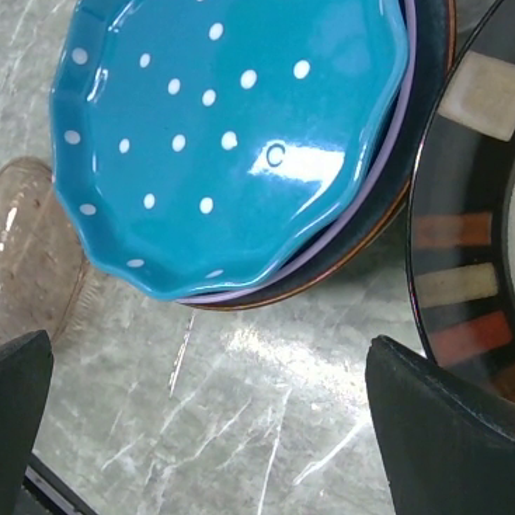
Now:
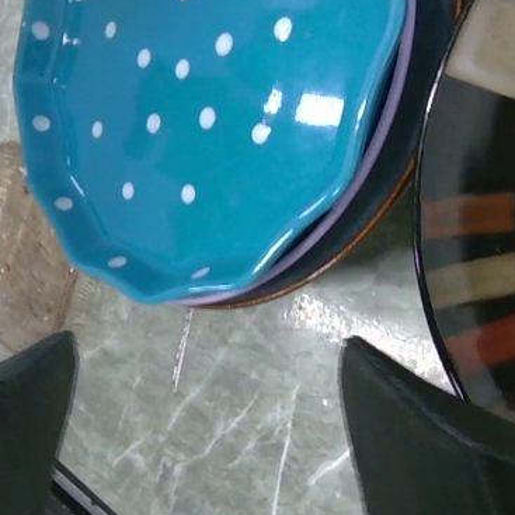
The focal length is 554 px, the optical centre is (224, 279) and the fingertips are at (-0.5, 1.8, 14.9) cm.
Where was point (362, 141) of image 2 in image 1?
[365, 166]
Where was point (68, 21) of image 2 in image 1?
[105, 50]
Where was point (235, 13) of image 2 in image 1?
[260, 54]
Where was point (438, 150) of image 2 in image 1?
[429, 175]
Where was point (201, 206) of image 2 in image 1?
[217, 217]
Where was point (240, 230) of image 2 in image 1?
[252, 238]
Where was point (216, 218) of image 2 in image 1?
[231, 227]
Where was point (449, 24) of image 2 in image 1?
[442, 75]
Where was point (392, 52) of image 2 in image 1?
[394, 94]
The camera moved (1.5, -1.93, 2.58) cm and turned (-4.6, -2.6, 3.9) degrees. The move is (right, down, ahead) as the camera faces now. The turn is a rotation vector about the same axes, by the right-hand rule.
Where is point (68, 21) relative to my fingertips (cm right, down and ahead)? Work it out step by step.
In image 1: (105, 50)
Lens distortion: small
Corrected for the turn = (105, 50) rotated by (4.6, 2.6, -3.9) degrees = (110, 7)
Shift in x = 110 - 68 = 42 px
Pixels from centre = 110 - 224 = -114 px
Depth = (focal length * move right - pixels from centre * move ahead) / shift = (554 * 1.5 - (-114) * 2.58) / 42 = (831 - (-294.12)) / 42 = 1125.12 / 42 = 26.8 cm
Right of the camera: about -7.6 cm
Down from the camera: about -12.6 cm
Offset = (right, down, depth) - fingertips = (-7.6, -12.6, 26.8) - (-0.5, 1.8, 14.9) = (-7.1, -14.4, 11.9) cm
Would the fingertips close on that exact spot? no
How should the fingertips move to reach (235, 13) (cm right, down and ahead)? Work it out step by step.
In image 1: (260, 54)
Lens distortion: small
Corrected for the turn = (260, 54) rotated by (4.6, 2.6, -3.9) degrees = (270, -3)
Shift in x = 270 - 235 = 35 px
Pixels from centre = 270 - 224 = 46 px
Depth = (focal length * move right - pixels from centre * move ahead) / shift = (554 * 1.5 - 46 * 2.58) / 35 = (831 - 118.68) / 35 = 712.32 / 35 = 20.4 cm
Right of the camera = (x - centre x) * depth / focal length = (235 - 224) * 20.4 / 554 = 0.4 cm
Down from the camera = (y - centre y) * depth / focal length = (13 - 279) * 20.4 / 554 = -9.8 cm
Offset = (right, down, depth) - fingertips = (0.4, -9.8, 20.4) - (-0.5, 1.8, 14.9) = (0.9, -11.6, 5.5) cm
Would the fingertips close on that exact spot? no
